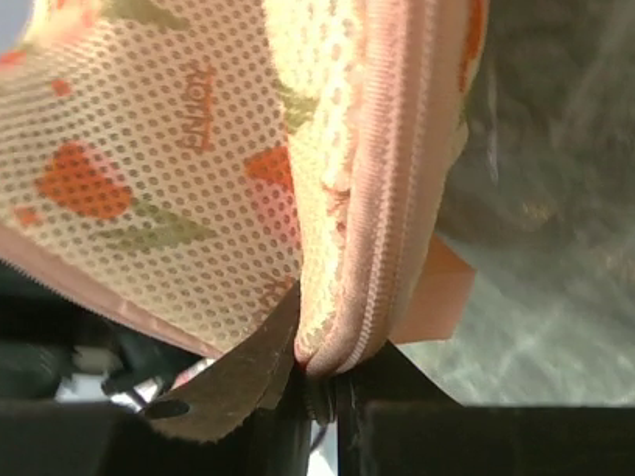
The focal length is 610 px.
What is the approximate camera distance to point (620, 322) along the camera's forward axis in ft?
0.505

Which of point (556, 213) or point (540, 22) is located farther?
point (556, 213)

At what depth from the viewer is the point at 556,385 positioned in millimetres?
199

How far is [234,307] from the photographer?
139mm

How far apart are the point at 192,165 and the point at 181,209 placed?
0.011 metres

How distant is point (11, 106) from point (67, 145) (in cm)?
1.9

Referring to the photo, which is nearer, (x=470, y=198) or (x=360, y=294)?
(x=360, y=294)

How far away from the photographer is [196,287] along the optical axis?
14.1 cm

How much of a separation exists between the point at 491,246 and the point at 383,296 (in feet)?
0.391

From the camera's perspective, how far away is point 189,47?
0.502 feet

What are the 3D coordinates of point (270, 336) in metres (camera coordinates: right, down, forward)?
(-0.008, 0.017, 0.106)

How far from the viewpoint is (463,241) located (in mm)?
212

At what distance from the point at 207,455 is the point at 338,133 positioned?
46mm

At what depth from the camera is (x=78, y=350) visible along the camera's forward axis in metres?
0.179

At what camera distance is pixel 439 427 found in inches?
1.29

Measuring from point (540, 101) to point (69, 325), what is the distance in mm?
145

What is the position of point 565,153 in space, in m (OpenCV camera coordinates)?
(0.060, -0.020, 0.143)

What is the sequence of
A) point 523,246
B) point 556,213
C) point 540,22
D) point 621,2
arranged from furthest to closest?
point 523,246 > point 556,213 > point 540,22 > point 621,2

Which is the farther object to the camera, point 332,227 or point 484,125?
point 484,125

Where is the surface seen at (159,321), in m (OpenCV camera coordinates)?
(-0.035, 0.019, 0.140)

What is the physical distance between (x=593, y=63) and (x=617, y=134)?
0.016 metres

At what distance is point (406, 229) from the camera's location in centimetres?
8.2

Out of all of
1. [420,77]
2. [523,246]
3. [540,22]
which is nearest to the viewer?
[420,77]
